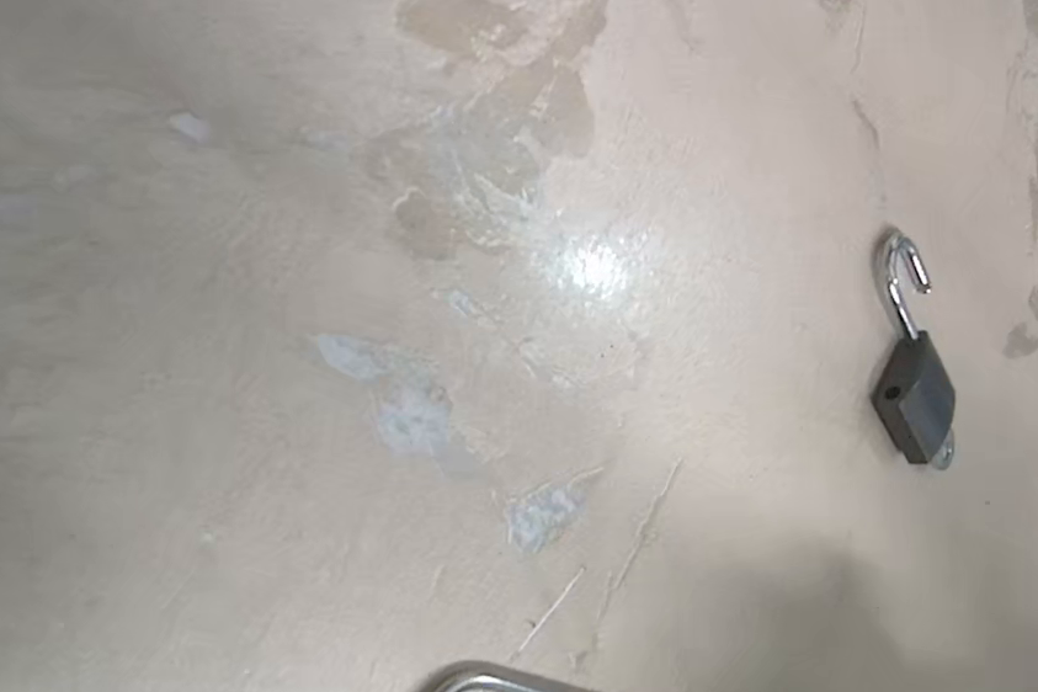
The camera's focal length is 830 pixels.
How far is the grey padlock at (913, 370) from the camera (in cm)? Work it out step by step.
Real size ≈ 6.9 cm
Opposite edges: (911, 465), (917, 248)
Apparent size = √((917 - 911)² + (465 - 248)²) = 217 px
Distance from the camera = focal length × real size / apparent size = 830 × 6.9 / 217 = 26.4 cm
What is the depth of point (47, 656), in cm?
12.7
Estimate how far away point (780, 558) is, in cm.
24.4
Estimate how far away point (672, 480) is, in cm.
21.2
